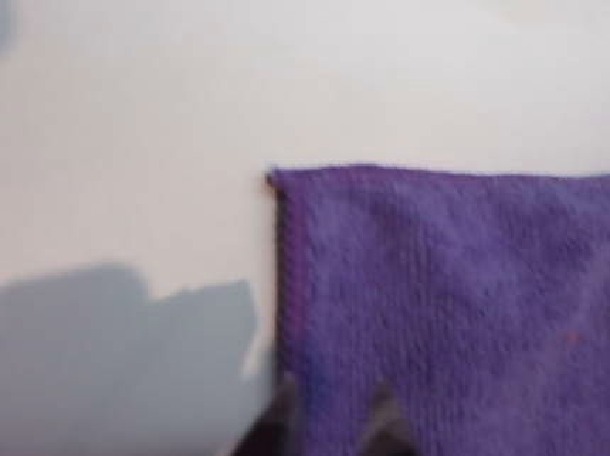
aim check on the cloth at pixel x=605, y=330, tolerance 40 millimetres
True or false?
False.
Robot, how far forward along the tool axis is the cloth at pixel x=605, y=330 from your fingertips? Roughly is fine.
The cloth at pixel x=605, y=330: 8 centimetres.
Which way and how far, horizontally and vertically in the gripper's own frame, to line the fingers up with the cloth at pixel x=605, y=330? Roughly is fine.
The gripper should go 7 centimetres right and 7 centimetres down.
